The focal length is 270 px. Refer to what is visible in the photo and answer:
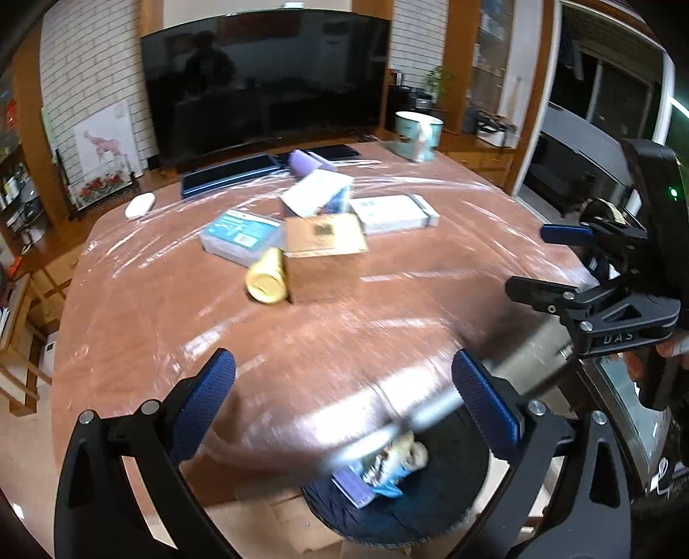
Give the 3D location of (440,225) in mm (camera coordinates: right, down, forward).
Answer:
(120, -69, 305)

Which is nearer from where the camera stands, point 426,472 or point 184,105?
point 426,472

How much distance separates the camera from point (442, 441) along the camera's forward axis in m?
0.339

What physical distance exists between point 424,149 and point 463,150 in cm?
150.9

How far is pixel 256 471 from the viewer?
12.7cm

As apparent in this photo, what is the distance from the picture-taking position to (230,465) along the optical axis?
0.126 metres

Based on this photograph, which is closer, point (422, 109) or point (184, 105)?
point (184, 105)

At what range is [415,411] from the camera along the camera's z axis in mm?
160

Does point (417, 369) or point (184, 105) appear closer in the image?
point (417, 369)

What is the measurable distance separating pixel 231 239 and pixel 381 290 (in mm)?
147

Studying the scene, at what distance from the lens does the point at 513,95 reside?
4.998ft

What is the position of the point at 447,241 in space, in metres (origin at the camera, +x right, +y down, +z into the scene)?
(0.120, -0.045, 0.284)

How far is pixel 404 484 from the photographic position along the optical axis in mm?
363

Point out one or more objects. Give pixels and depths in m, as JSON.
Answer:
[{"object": "plastic-wrapped table", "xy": [346, 305], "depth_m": 0.218}]

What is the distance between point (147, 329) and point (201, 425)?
6.60 inches

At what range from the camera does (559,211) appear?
7.004ft

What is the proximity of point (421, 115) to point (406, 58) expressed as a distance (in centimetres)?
164.2

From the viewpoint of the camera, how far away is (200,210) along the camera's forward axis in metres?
0.309
